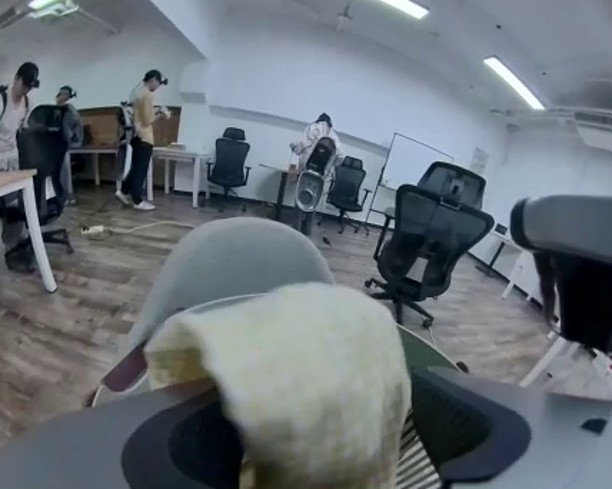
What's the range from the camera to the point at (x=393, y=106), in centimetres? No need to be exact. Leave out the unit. 298
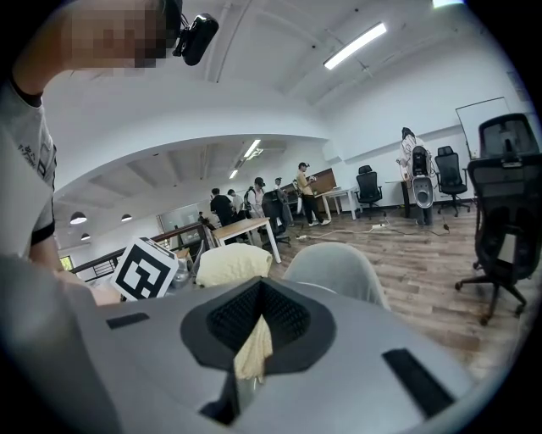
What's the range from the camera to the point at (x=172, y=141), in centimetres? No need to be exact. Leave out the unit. 121
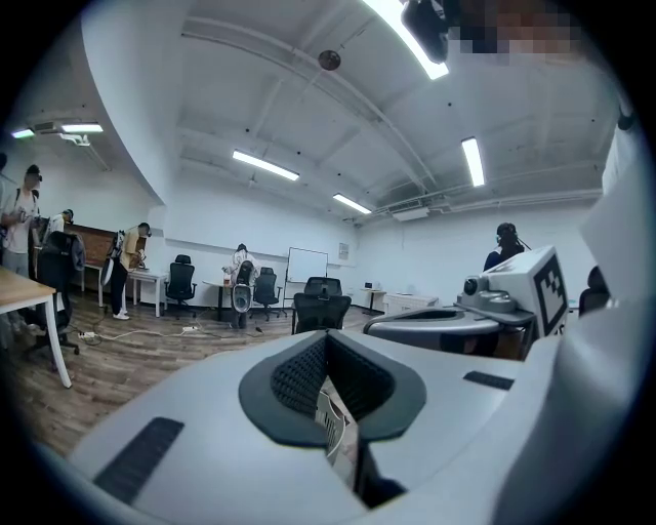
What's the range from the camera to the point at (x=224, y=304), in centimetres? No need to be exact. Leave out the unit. 291
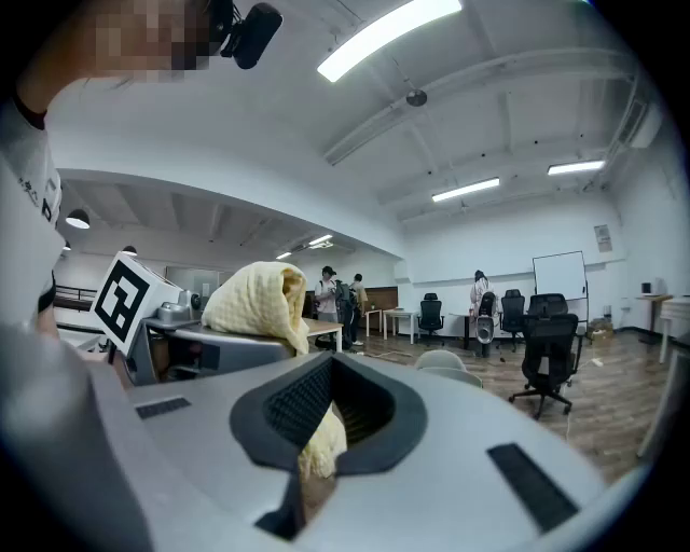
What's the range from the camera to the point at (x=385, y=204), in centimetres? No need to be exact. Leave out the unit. 325
